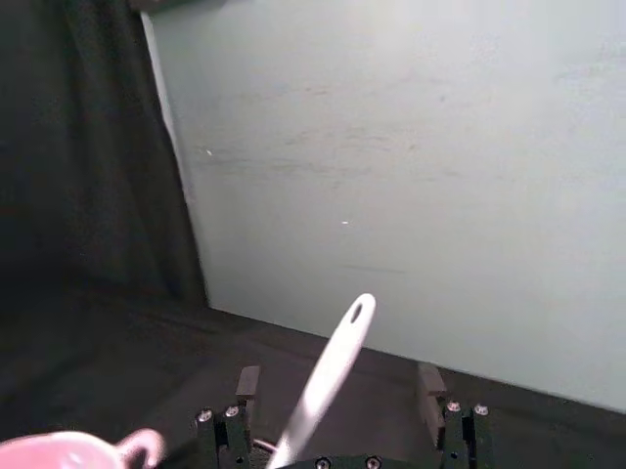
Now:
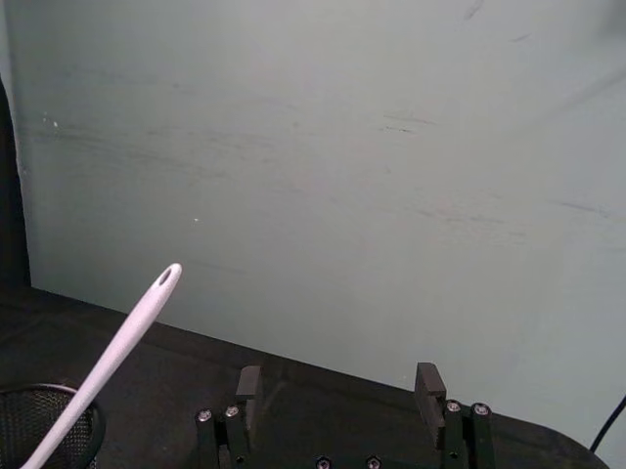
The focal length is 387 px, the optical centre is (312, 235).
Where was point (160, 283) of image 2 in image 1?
[352, 320]
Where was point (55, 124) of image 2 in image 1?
[209, 153]
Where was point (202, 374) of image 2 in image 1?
[386, 399]
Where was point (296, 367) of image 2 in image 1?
[498, 390]
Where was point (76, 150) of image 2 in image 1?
[228, 173]
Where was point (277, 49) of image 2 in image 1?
[410, 20]
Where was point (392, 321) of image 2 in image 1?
[599, 318]
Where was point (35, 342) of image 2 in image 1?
[220, 364]
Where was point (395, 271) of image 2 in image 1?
[597, 254]
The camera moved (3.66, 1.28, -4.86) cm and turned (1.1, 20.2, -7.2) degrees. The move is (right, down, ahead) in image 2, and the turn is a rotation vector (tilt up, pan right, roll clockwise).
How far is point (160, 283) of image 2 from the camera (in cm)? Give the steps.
In image 1: (352, 320)
Lens distortion: small
Without the rotation = (352, 320) rotated by (-1.1, -20.2, 7.2) degrees = (201, 326)
Disparity in y = 326 - 283 = 43 px
Pixels from centre = 326 - 235 = 91 px
Depth = (focal length · move down - pixels from centre · move ahead) / disparity = (387 · 1.28 - 91 · (-4.86)) / 43 = (495.36 - (-442.26)) / 43 = 937.62 / 43 = 21.8 cm
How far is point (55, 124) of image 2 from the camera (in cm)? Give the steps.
In image 1: (209, 153)
Lens distortion: small
Without the rotation = (209, 153) rotated by (-1.1, -20.2, 7.2) degrees = (55, 123)
Disparity in y = 123 - 124 = -1 px, too small to triangulate
Estimated depth ≈ 78.1 cm
